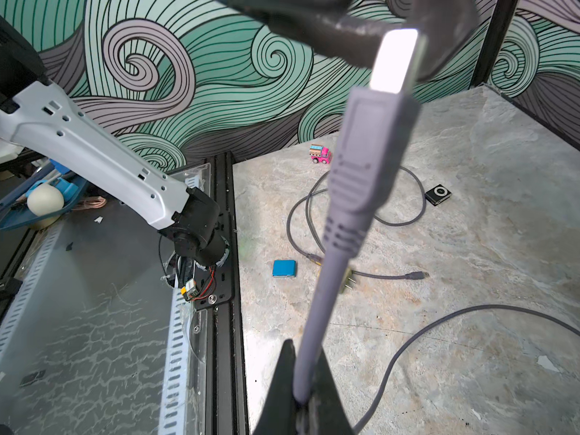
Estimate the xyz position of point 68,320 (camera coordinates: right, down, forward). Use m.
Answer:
(-0.421, 0.182, 0.478)

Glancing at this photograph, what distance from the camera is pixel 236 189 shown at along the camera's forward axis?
61.4 centimetres

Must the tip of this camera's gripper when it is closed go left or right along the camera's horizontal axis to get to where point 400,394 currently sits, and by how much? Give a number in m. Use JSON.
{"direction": "right", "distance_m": 0.144}

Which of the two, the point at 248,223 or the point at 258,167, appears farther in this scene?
the point at 258,167

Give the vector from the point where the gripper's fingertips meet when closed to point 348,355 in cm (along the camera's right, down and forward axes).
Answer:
(8.3, 14.0, 26.4)

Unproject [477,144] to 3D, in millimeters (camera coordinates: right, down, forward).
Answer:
(429, -156, 546)

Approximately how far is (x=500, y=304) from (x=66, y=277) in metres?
0.817

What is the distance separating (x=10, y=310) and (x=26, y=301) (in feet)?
0.096

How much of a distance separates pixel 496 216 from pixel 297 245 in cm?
37.0

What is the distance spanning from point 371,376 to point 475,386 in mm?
130

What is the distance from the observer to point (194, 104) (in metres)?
0.576

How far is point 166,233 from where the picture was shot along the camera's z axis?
38.4 cm

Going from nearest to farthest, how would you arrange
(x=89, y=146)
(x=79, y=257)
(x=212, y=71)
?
(x=89, y=146)
(x=212, y=71)
(x=79, y=257)

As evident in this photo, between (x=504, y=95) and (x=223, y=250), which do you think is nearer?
(x=223, y=250)

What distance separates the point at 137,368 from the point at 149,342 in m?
0.036

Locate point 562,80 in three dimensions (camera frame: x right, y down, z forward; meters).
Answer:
(0.560, -0.263, 0.481)

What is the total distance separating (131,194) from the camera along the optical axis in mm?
335

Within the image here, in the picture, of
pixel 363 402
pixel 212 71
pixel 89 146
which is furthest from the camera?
pixel 212 71

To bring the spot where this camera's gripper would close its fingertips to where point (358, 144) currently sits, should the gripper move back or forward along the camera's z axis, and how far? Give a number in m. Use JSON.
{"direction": "back", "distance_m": 0.048}

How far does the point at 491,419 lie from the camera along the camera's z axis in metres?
0.292

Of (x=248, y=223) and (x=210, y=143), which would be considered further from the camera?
(x=210, y=143)

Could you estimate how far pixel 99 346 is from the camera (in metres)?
0.438

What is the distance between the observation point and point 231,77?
547 millimetres

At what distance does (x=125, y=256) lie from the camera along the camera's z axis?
1.783 ft

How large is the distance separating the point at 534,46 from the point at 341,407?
0.793 metres

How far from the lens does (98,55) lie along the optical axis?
1.575 ft

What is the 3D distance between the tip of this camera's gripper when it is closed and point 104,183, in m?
0.338
